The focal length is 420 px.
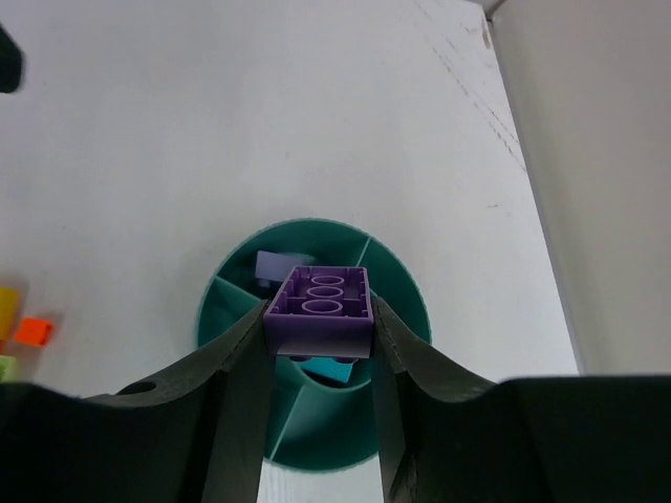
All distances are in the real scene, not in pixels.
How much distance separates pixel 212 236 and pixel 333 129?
162 millimetres

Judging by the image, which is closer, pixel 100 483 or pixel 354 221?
pixel 100 483

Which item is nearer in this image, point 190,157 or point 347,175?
point 190,157

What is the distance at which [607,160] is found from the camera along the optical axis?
0.440 m

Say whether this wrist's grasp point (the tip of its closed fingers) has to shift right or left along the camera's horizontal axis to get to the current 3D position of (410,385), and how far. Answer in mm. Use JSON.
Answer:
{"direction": "right", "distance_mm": 18}

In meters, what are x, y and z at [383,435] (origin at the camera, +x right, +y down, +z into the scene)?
(0.011, 0.043, 0.097)

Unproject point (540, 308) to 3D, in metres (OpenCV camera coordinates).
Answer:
(0.218, 0.058, 0.443)

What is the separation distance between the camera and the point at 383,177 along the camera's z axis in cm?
41.1

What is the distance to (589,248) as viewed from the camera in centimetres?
46.3

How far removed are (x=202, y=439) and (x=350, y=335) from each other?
65mm

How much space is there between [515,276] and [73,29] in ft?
1.533

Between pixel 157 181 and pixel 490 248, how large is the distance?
32.8cm

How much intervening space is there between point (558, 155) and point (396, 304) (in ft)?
1.109

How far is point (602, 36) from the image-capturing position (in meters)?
0.440

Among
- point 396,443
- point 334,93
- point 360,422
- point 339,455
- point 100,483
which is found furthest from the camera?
point 334,93

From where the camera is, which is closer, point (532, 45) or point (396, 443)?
point (396, 443)

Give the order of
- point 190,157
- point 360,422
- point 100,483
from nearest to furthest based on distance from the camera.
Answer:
point 100,483 → point 360,422 → point 190,157

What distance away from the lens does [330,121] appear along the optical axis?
0.406 metres

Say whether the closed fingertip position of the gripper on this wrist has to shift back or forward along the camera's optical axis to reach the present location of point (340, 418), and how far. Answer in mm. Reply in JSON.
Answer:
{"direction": "forward", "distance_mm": 134}

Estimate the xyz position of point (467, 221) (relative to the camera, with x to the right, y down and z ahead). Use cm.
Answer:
(13.6, -3.5, 43.6)

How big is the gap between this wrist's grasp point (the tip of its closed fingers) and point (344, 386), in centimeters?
9.1

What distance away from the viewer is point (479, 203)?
449mm

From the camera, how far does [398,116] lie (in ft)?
1.445

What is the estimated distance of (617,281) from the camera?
0.436 metres

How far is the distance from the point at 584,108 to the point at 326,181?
313 millimetres

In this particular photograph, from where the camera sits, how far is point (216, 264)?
0.327 metres

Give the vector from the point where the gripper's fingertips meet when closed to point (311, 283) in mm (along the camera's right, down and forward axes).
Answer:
(-5, -8, 17)
